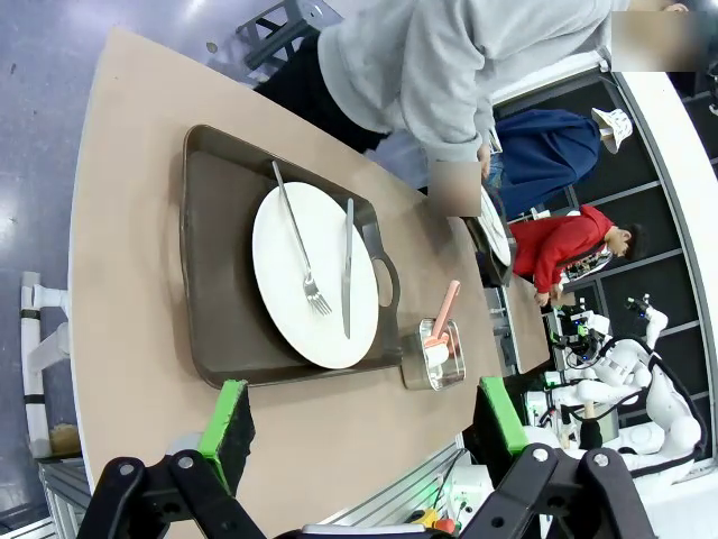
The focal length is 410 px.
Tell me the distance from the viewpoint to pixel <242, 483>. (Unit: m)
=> 0.36
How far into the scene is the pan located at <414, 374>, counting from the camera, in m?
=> 0.67
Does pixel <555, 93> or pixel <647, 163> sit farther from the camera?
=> pixel <555, 93>
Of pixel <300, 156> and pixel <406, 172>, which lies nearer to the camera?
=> pixel <300, 156>
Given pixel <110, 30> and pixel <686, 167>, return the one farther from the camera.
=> pixel <686, 167>
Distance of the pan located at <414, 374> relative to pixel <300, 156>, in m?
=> 0.40
